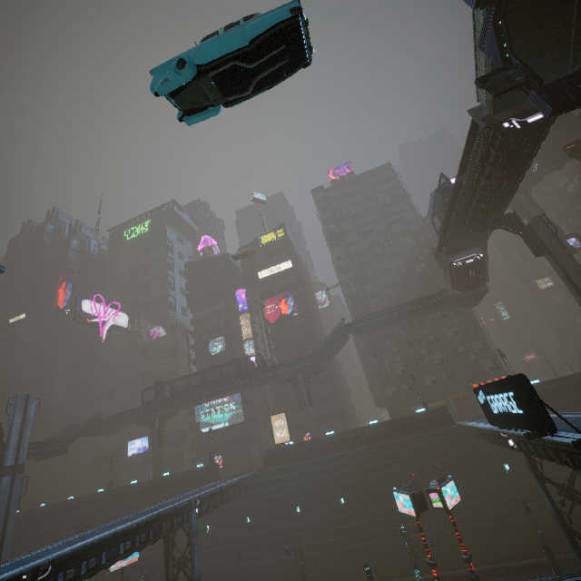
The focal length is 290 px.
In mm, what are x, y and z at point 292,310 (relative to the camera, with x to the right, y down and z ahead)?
(425, 3655, 54406)

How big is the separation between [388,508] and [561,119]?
49954 millimetres

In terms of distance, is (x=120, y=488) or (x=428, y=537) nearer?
(x=428, y=537)

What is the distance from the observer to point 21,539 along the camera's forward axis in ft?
145

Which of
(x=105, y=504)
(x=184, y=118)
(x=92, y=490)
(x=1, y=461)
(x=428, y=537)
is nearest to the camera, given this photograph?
(x=184, y=118)

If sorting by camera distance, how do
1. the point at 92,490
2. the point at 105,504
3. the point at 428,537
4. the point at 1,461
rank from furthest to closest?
1. the point at 92,490
2. the point at 105,504
3. the point at 1,461
4. the point at 428,537

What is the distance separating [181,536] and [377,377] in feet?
113

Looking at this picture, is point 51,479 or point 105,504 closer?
point 105,504

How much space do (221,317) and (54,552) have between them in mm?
44142

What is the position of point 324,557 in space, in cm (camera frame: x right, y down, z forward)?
(375, 2948, 3203)

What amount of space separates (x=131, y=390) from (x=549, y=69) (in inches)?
3143

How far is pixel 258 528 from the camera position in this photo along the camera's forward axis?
116ft

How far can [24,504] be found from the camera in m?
63.9

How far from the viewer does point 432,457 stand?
32344 mm

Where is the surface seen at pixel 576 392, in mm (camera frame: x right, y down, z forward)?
(30487, 10871, 30922)

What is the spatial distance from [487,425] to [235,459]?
39848mm

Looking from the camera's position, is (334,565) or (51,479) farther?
(51,479)

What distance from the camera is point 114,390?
67.8 m

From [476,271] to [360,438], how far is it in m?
24.3

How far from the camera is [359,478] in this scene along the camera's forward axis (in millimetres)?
33750

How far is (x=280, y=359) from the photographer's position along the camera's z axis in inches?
2154

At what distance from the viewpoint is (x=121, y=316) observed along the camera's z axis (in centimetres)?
7225

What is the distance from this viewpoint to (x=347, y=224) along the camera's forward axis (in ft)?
198
